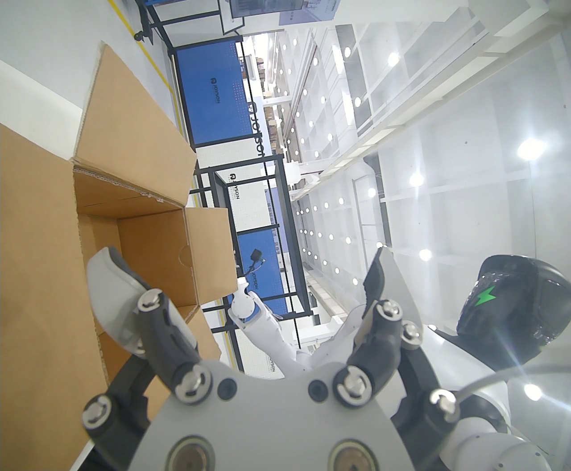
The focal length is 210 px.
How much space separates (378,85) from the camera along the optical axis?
4317mm

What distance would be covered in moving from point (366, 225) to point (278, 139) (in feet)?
11.506

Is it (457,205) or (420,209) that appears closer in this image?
(457,205)

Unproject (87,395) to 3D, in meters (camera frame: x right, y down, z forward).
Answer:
(-0.144, 0.121, 0.151)

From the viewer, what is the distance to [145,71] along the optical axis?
2149mm

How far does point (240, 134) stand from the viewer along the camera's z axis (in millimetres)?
3394

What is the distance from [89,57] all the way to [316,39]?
4.854 meters

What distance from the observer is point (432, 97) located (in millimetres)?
3631

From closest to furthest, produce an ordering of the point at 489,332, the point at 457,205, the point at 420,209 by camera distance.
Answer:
the point at 489,332 → the point at 457,205 → the point at 420,209

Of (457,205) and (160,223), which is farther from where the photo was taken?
(457,205)

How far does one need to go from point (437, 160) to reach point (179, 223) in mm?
4981

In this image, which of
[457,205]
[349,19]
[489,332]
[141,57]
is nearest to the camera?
[489,332]

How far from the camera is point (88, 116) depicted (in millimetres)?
193

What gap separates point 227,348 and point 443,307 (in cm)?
422.7

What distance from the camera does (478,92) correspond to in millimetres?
3166

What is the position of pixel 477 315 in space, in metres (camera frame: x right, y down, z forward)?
(0.448, 0.166, 0.438)

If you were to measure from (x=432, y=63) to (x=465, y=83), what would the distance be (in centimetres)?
64.4

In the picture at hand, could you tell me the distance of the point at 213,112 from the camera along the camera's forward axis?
10.839 ft

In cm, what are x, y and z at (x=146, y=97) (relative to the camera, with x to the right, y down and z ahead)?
(-16.6, -18.8, 27.0)

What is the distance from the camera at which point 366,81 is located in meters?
4.402

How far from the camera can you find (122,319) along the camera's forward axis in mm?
87

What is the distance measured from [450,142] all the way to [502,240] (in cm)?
189.2

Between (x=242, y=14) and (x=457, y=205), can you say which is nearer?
(x=242, y=14)
